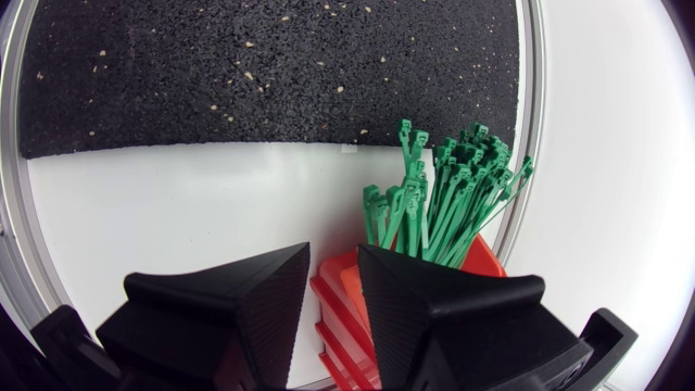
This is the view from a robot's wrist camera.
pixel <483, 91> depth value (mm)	254
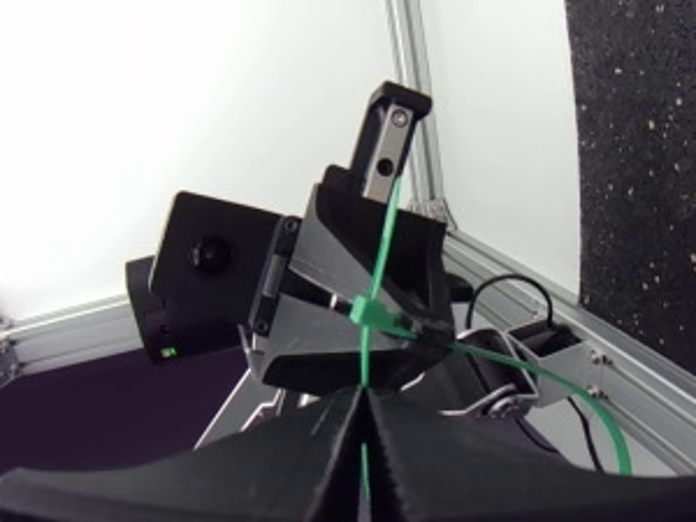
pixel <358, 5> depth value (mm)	725
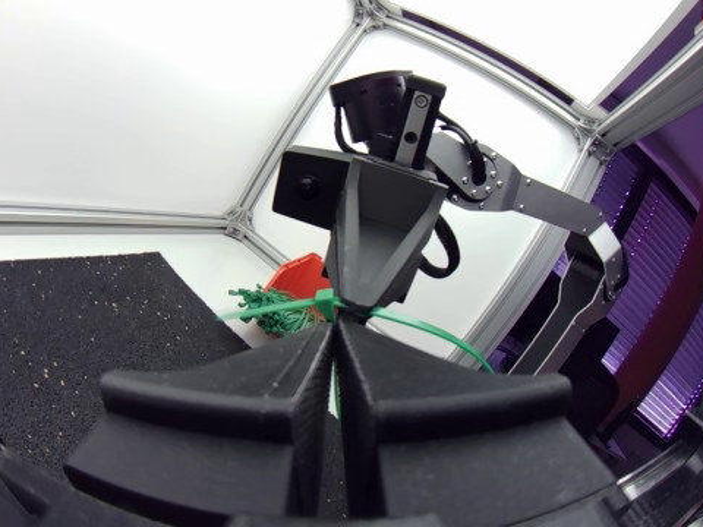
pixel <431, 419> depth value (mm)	38
